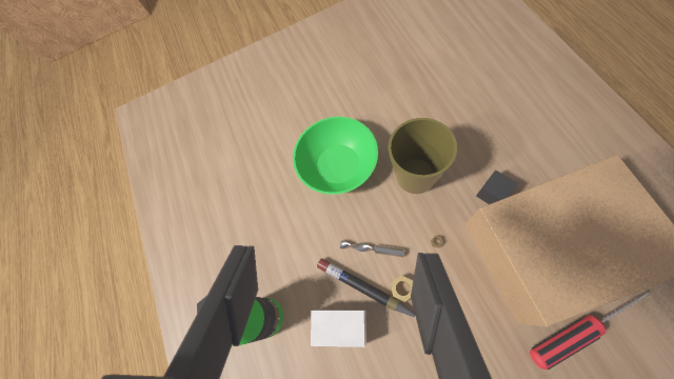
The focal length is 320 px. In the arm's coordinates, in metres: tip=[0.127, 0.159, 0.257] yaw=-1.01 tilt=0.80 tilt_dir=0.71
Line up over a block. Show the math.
Block: at (338, 328)
Going straight down, the gripper lands at: (370, 294)
Error right in the picture ≈ -0.033 m
Error up in the picture ≈ -0.037 m
Picture right, in the arm's axes = (cos(yaw), sin(yaw)) = (cos(-1.01), sin(-1.01)) = (0.532, -0.847)
Picture up, in the arm's axes = (-sin(yaw), cos(yaw)) = (0.847, 0.532)
Move = error right × picture right + error up × picture up = -0.033 × (0.532, -0.847) + (-0.037) × (0.847, 0.532) = (-0.049, 0.008) m
Target = tip + move = (0.127, 0.159) + (-0.049, 0.008) = (0.078, 0.167) m
Length of the move = √((-0.049)² + 0.008²) = 0.050 m
Already lined up (within 0.02 m)? 0.050 ≥ 0.02, so no
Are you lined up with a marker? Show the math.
Marker: at (363, 287)
Going straight down, the gripper lands at: (370, 294)
Error right in the picture ≈ -0.007 m
Error up in the picture ≈ 0.007 m
Picture right, in the arm's axes = (cos(yaw), sin(yaw)) = (cos(-1.01), sin(-1.01)) = (0.532, -0.847)
Picture up, in the arm's axes = (-sin(yaw), cos(yaw)) = (0.847, 0.532)
Move = error right × picture right + error up × picture up = -0.007 × (0.532, -0.847) + 0.007 × (0.847, 0.532) = (0.002, 0.010) m
Target = tip + move = (0.127, 0.159) + (0.002, 0.010) = (0.129, 0.169) m
Length of the move = √(0.002² + 0.010²) = 0.010 m
Lined up (within 0.02 m)? 0.010 < 0.02, so yes
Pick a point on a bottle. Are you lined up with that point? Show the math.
Bottle: at (262, 320)
Going straight down, the gripper lands at: (370, 294)
Error right in the picture ≈ -0.107 m
Error up in the picture ≈ -0.031 m
Picture right, in the arm's axes = (cos(yaw), sin(yaw)) = (cos(-1.01), sin(-1.01)) = (0.532, -0.847)
Picture up, in the arm's axes = (-sin(yaw), cos(yaw)) = (0.847, 0.532)
Move = error right × picture right + error up × picture up = -0.107 × (0.532, -0.847) + (-0.031) × (0.847, 0.532) = (-0.083, 0.074) m
Target = tip + move = (0.127, 0.159) + (-0.083, 0.074) = (0.044, 0.233) m
Length of the move = √((-0.083)² + 0.074²) = 0.111 m
Lined up (within 0.02 m)? 0.111 ≥ 0.02, so no
